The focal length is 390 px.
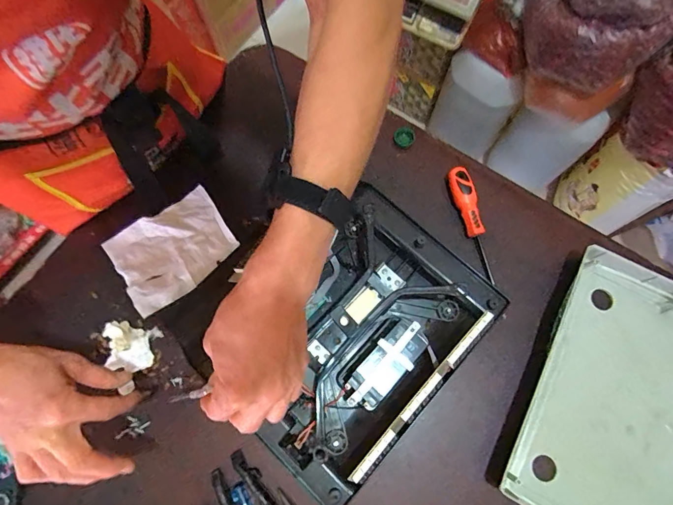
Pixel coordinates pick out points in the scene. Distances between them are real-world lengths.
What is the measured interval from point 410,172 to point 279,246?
37.1cm

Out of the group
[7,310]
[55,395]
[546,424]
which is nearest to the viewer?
[55,395]

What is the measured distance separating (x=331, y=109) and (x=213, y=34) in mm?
1377

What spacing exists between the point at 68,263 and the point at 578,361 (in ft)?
2.399

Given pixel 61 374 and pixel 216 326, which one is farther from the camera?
pixel 61 374

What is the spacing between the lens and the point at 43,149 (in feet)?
1.384

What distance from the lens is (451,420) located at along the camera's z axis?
0.502 metres

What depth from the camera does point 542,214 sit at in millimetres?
573

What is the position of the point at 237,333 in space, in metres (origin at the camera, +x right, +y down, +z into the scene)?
(-0.074, 0.060, 0.288)

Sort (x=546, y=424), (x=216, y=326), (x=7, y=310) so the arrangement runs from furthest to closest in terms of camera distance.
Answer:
(x=7, y=310) > (x=546, y=424) > (x=216, y=326)

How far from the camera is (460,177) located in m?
0.562

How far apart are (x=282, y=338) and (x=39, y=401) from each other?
23.9cm

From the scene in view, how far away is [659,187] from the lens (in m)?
0.982

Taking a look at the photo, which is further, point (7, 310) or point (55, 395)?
point (7, 310)

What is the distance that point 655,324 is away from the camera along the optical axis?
1.757ft

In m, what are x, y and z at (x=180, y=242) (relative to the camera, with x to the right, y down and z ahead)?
(-0.228, -0.015, 0.565)

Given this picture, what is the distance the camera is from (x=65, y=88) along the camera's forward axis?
1.178ft

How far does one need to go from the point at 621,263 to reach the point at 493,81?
28.24 inches

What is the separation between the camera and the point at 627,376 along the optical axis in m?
0.514

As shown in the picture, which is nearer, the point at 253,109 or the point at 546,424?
the point at 546,424

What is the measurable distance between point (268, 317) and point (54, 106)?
0.960ft

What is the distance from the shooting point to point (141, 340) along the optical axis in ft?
1.711

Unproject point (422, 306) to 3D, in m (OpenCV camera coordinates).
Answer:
(0.117, 0.073, 0.524)
